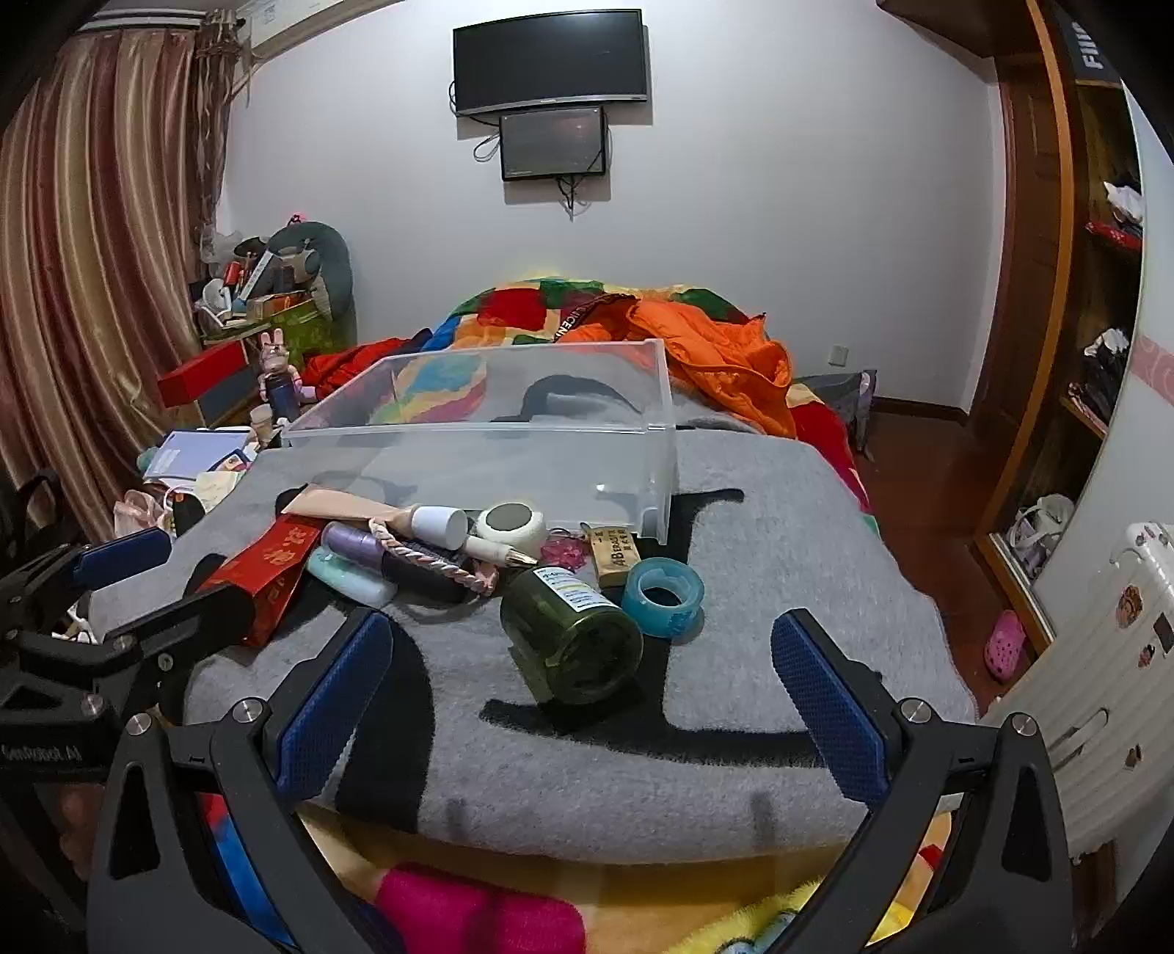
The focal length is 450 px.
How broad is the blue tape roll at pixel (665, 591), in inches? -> 1.5
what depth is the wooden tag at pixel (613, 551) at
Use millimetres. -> 246
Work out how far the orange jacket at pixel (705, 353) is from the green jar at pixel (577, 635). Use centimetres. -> 50.5
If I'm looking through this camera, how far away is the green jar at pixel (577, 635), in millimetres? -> 153
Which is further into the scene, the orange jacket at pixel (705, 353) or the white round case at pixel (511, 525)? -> orange jacket
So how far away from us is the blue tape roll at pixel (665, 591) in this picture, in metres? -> 0.232
